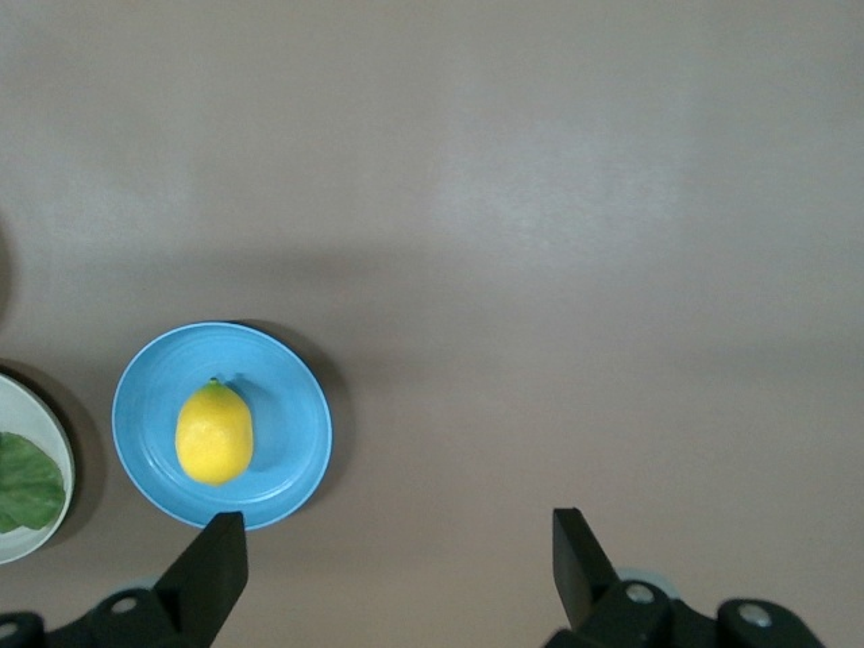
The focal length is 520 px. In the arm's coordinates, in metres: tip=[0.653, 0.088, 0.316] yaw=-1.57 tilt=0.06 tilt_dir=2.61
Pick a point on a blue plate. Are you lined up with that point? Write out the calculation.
Blue plate: at (292, 401)
Spot straight below the gripper: (430, 334)
Offset right in the picture ≈ -0.128 m
Offset up in the picture ≈ -0.061 m
Picture right, in the arm's axes = (cos(yaw), sin(yaw)) = (cos(-1.57), sin(-1.57)) = (0.001, -1.000)
Picture up, in the arm's axes = (-sin(yaw), cos(yaw)) = (1.000, 0.001)
Move = offset right * picture right + offset up * picture up = -0.128 * (0.001, -1.000) + (-0.061) * (1.000, 0.001) = (-0.061, 0.128) m
Goal = tip + move = (0.653, 0.088) + (-0.061, 0.128) = (0.592, 0.216) m
Length of the move = sqrt((-0.061)^2 + 0.128^2) = 0.142 m
Lined up (within 0.02 m)? 0.142 >= 0.02, so no
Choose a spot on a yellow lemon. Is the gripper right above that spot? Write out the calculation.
Yellow lemon: at (215, 432)
Spot straight below the gripper: (430, 334)
Offset right in the picture ≈ -0.177 m
Offset up in the picture ≈ -0.070 m
Picture right, in the arm's axes = (cos(yaw), sin(yaw)) = (cos(-1.57), sin(-1.57)) = (0.001, -1.000)
Picture up, in the arm's axes = (-sin(yaw), cos(yaw)) = (1.000, 0.001)
Move = offset right * picture right + offset up * picture up = -0.177 * (0.001, -1.000) + (-0.070) * (1.000, 0.001) = (-0.070, 0.177) m
Goal = tip + move = (0.653, 0.088) + (-0.070, 0.177) = (0.583, 0.265) m
Length of the move = sqrt((-0.070)^2 + 0.177^2) = 0.190 m
Lined up (within 0.02 m)? 0.190 >= 0.02, so no
